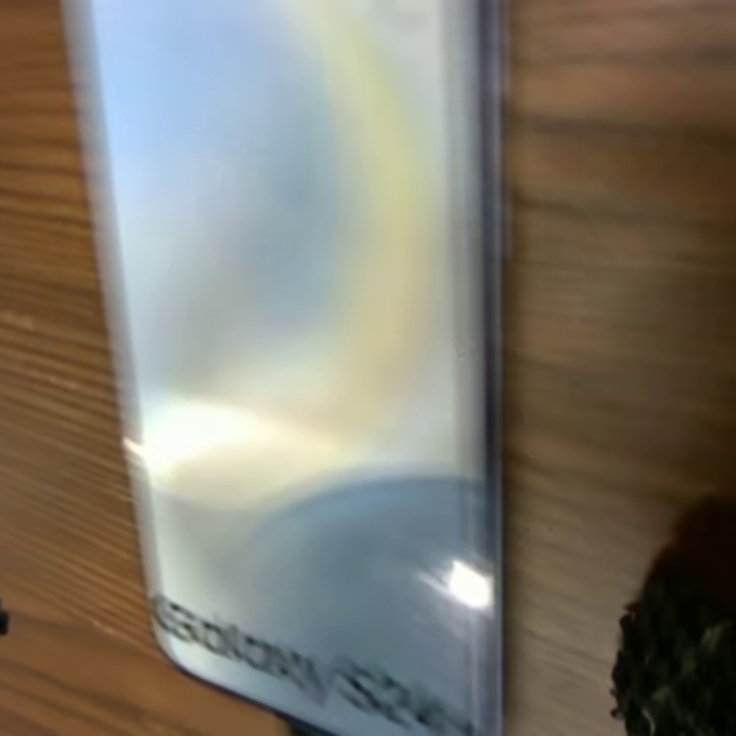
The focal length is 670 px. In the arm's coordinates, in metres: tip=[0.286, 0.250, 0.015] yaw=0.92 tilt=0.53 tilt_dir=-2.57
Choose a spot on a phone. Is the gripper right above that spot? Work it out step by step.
Phone: at (291, 115)
Going straight down, the gripper lands at: (383, 534)
Gap right in the image ≈ -0.018 m
Gap up in the image ≈ 0.069 m
Image right, in the arm's axes = (cos(yaw), sin(yaw)) = (cos(0.92), sin(0.92)) = (0.606, 0.796)
Image up, in the arm's axes = (-sin(yaw), cos(yaw)) = (-0.796, 0.606)
Move = gap right × image right + gap up × image up = -0.018 × (0.606, 0.796) + 0.069 × (-0.796, 0.606) = (-0.066, 0.027) m
New position = tip + move = (0.286, 0.250) + (-0.066, 0.027) = (0.220, 0.277) m
Length of the move = √((-0.066)² + 0.027²) = 0.071 m
Lined up (within 0.02 m)? 0.071 ≥ 0.02, so no
